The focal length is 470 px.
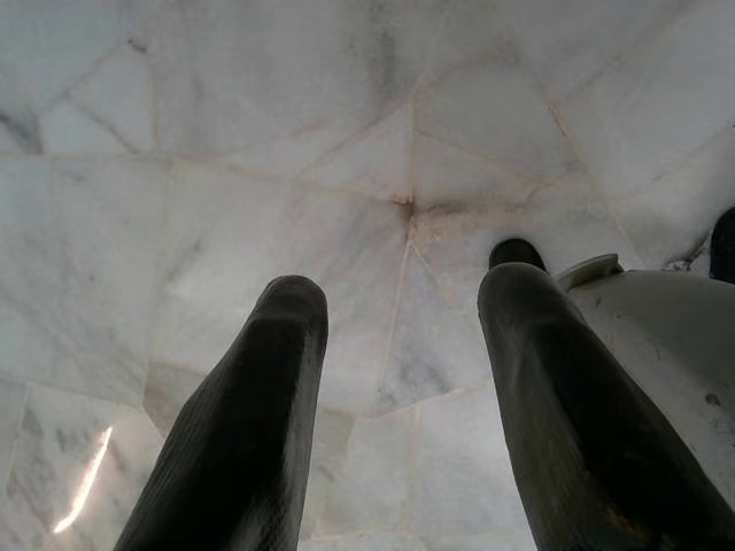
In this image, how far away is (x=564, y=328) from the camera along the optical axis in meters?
0.07

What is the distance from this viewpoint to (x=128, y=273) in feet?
2.38

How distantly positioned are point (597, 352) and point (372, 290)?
22.95 inches

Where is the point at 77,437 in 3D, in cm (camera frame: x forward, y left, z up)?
(79.4, 50.2, -27.9)

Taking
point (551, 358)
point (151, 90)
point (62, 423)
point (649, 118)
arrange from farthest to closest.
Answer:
point (62, 423), point (151, 90), point (649, 118), point (551, 358)

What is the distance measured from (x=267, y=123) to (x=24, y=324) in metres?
0.55

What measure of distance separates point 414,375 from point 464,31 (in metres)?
0.46

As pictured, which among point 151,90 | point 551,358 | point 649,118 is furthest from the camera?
point 151,90

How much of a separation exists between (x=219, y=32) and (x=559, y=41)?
455 millimetres

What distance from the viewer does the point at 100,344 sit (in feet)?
2.48

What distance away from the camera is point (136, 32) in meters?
0.66

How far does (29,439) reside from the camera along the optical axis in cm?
81.2

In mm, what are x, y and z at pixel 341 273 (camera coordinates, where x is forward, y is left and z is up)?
(655, 37, 4)

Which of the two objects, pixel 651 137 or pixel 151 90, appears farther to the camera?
pixel 151 90

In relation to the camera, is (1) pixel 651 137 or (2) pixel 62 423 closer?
(1) pixel 651 137

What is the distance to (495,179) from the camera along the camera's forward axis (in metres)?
0.60

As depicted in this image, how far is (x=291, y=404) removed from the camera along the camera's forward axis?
63 mm

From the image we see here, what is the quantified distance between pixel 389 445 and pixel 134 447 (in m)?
0.44

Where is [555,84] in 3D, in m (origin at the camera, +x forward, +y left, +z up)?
(0.574, -0.236, 0.242)

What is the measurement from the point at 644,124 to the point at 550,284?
59.6 cm

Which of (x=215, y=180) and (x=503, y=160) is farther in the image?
(x=215, y=180)

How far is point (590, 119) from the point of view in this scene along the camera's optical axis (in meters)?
0.57

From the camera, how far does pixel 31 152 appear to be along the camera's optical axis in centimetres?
72.7
